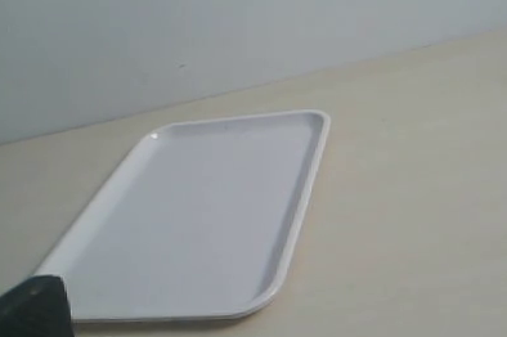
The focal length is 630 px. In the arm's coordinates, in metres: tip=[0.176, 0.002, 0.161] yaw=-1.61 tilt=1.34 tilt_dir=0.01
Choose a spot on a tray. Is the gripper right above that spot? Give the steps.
Tray: pixel (188, 234)
Where the gripper would land: below the image
Error right in the image ≈ -0.134 m
Error up in the image ≈ 0.283 m
Image right, in the arm's axes = (cos(yaw), sin(yaw)) = (cos(-1.61), sin(-1.61)) = (-0.039, -0.999)
Image up, in the arm's axes = (-sin(yaw), cos(yaw)) = (0.999, -0.039)
Move = error right × image right + error up × image up = -0.134 × (-0.039, -0.999) + 0.283 × (0.999, -0.039) = (0.288, 0.123) m
Target = tip + move = (0.176, 0.002) + (0.288, 0.123) = (0.464, 0.125) m
Distance to move = √(0.288² + 0.123²) = 0.313 m
Lined up (within 0.02 m)? 0.313 ≥ 0.02, so no
